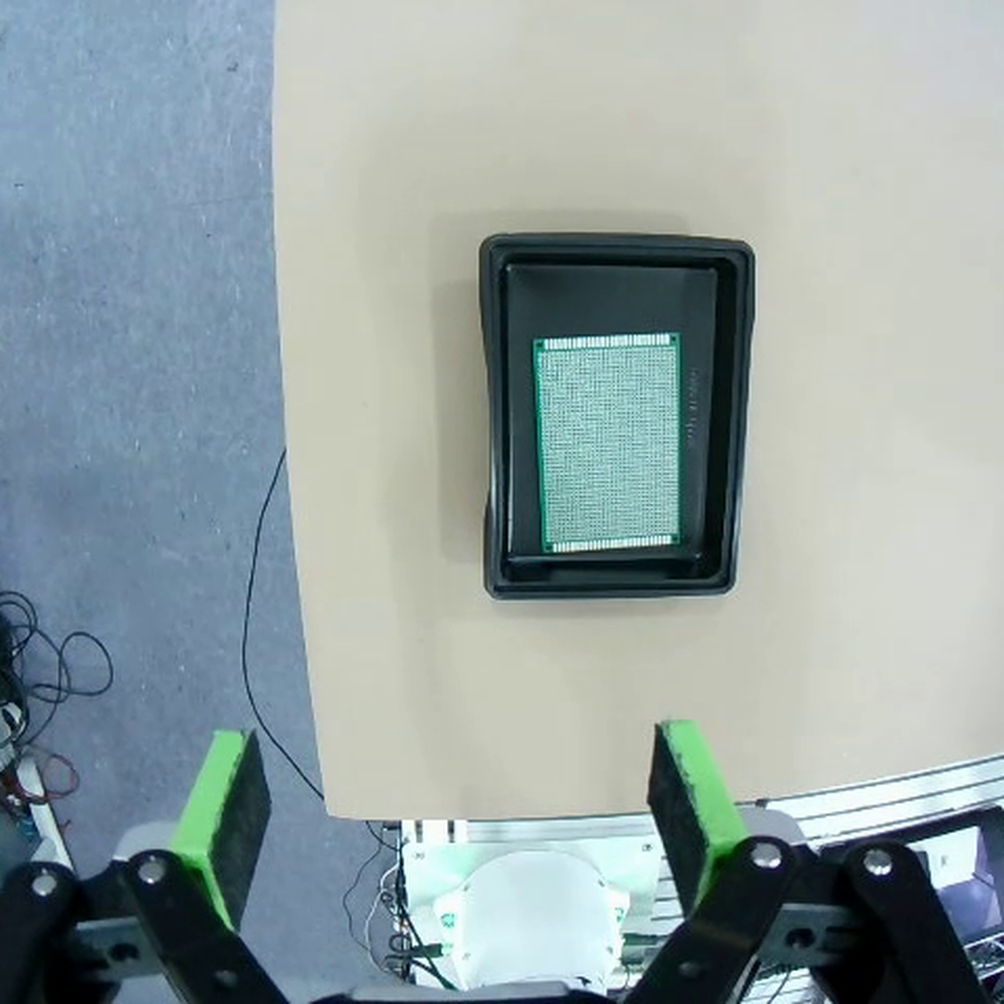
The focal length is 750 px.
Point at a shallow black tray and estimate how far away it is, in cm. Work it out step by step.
Pixel: (549, 283)
Opposite edges: (615, 235), (615, 595)
Span in the image = 595 - 235 = 360 px
Physical span ~ 18.8 cm
Depth = focal length * physical span / span in the image = 750 * 18.8 / 360 = 39.2 cm
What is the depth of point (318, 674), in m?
0.449
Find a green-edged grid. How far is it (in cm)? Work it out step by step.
Pixel: (609, 388)
Opposite edges: (606, 335), (616, 548)
Span in the image = sqrt((616 - 606)**2 + (548 - 335)**2) = 213 px
Physical span ~ 12.0 cm
Depth = focal length * physical span / span in the image = 750 * 12.0 / 213 = 42.3 cm
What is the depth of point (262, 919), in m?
1.616
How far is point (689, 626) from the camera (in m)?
0.437
